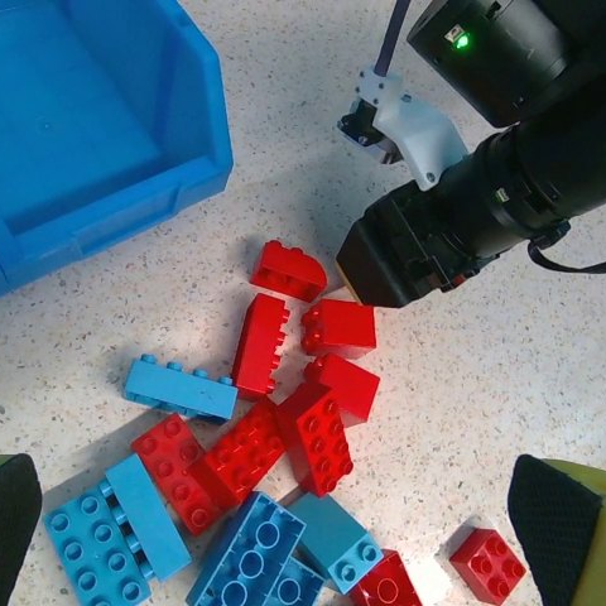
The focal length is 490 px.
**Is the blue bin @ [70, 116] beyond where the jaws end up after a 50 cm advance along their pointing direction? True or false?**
false

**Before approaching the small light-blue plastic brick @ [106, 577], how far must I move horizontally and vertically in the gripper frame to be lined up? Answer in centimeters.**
left by 8.6 cm, down by 16.7 cm

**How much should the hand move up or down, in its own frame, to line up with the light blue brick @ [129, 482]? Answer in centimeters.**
down by 13.0 cm

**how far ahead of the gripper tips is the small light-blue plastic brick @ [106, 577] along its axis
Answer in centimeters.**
9.0 cm

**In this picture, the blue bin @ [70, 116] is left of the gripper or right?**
left

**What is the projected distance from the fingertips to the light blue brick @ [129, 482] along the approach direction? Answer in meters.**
0.118 m

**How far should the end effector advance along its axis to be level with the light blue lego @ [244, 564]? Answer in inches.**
3.7 in

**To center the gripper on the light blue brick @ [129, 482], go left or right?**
left

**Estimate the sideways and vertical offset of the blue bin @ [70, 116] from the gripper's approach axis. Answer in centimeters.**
left by 15.3 cm, up by 3.1 cm

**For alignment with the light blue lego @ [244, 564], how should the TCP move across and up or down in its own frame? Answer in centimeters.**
left by 1.5 cm, down by 16.2 cm

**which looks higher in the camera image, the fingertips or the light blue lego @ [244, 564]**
the fingertips

